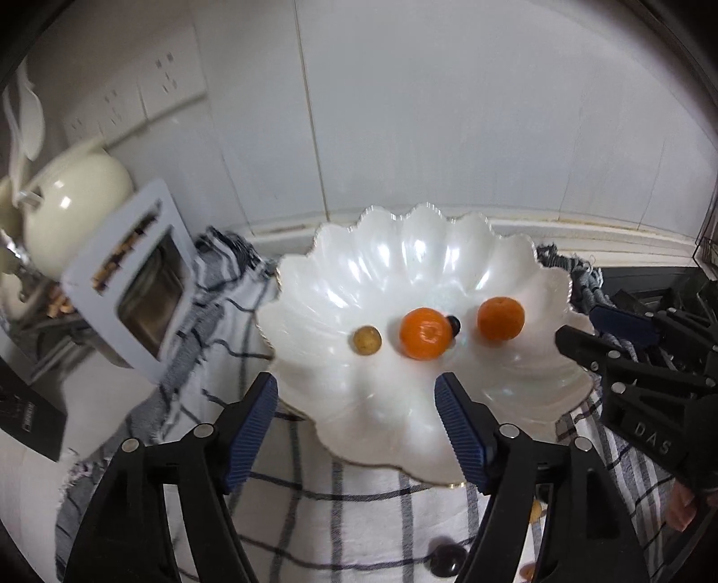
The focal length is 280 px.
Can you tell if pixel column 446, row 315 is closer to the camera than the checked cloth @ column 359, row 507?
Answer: No
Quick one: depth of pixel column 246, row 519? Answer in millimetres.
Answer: 158 mm
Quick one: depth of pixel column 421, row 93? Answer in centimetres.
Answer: 21.7 cm
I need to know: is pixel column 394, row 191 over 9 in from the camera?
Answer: Yes
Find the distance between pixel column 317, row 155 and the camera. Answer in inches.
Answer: 10.7 in
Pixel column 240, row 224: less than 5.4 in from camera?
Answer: No
